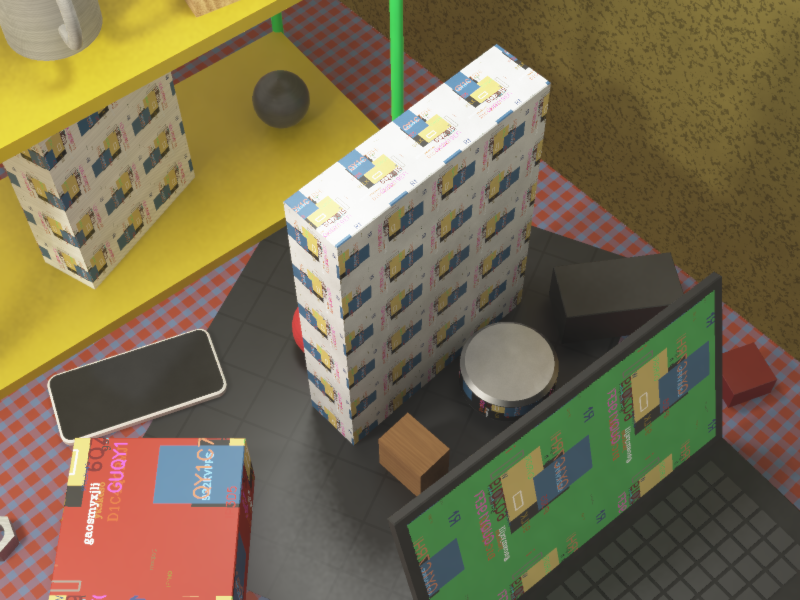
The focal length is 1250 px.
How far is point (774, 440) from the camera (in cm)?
107.3
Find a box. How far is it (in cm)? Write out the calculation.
Position in the image: (417, 240)
Edges: (303, 336), (543, 131)
Size in the image = √((543 - 303)² + (336 - 131)²) = 316 px
Physical size ≈ 24.4 cm
Depth = focal length × physical size / size in the image = 1250 × 24.4 / 316 = 96.5 cm
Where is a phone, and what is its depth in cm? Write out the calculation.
Position in the image: (136, 386)
Edges: (55, 412), (218, 360)
Size in the image = √((218 - 55)² + (412 - 360)²) = 171 px
Physical size ≈ 14.7 cm
Depth = focal length × physical size / size in the image = 1250 × 14.7 / 171 = 107.5 cm
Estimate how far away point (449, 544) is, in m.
0.88
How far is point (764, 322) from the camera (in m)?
1.49
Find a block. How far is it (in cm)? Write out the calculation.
Position in the image: (745, 375)
Edges: (735, 349), (753, 398)
Size in the image = √((753 - 735)² + (398 - 349)²) = 52 px
Physical size ≈ 4.5 cm
Depth = focal length × physical size / size in the image = 1250 × 4.5 / 52 = 108.2 cm
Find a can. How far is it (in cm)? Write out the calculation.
Position in the image: (507, 370)
Edges: (466, 398), (546, 338)
Size in the image = √((546 - 466)² + (398 - 338)²) = 100 px
Physical size ≈ 8.8 cm
Depth = focal length × physical size / size in the image = 1250 × 8.8 / 100 = 110.0 cm
